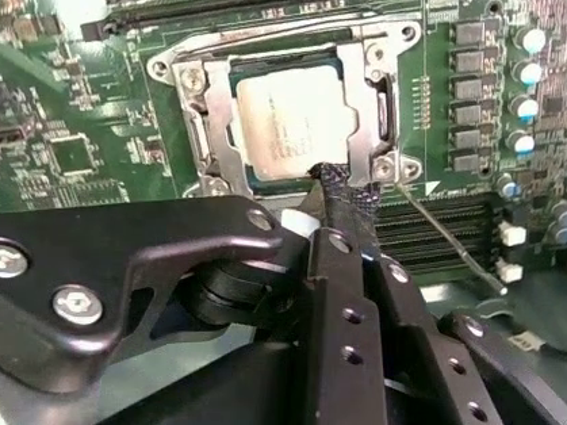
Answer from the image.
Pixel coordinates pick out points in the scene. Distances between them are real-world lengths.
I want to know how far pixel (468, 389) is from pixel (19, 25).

19.4 centimeters.

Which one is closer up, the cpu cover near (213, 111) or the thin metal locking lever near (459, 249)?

The cpu cover.

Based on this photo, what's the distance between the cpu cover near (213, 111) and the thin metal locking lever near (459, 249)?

12.5 centimeters.

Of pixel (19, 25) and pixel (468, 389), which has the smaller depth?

Pixel (468, 389).

